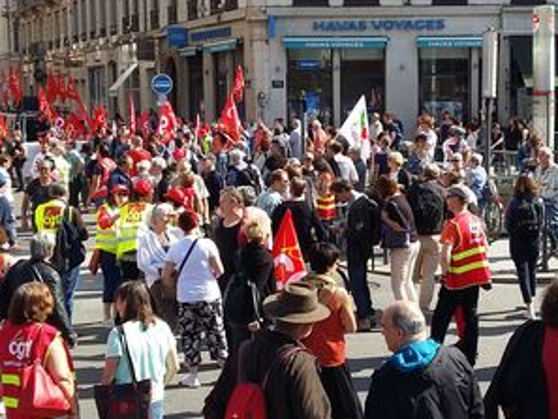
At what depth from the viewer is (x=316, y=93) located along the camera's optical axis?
3452 cm

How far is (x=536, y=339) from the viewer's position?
523 centimetres

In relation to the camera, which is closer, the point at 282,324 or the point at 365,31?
the point at 282,324

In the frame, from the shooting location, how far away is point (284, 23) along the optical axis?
3356 cm

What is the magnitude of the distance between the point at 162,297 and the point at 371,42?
24.9 m

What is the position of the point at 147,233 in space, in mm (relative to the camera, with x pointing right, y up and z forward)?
(-1224, -226, 9992)

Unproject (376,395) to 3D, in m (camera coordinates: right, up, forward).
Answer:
(0.44, -0.84, 4.82)

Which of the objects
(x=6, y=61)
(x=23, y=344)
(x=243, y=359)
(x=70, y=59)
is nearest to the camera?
(x=243, y=359)

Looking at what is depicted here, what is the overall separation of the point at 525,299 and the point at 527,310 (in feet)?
1.28

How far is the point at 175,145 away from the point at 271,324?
1598 centimetres

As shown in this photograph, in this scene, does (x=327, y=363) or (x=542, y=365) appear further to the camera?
(x=327, y=363)

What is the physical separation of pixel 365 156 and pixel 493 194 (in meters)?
3.12

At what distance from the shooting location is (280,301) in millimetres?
4952

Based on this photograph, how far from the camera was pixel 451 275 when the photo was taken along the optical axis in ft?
30.0

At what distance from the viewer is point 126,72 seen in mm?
41029

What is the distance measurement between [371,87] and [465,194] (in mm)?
25255

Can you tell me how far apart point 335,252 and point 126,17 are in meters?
40.9

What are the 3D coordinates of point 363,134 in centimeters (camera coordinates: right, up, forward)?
(151, 134, 1895)

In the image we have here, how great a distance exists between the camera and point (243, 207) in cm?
978

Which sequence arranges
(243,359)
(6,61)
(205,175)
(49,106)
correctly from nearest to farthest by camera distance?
(243,359) < (205,175) < (49,106) < (6,61)

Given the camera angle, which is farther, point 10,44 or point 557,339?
point 10,44

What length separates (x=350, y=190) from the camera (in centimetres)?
1258

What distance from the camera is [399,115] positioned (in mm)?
34076
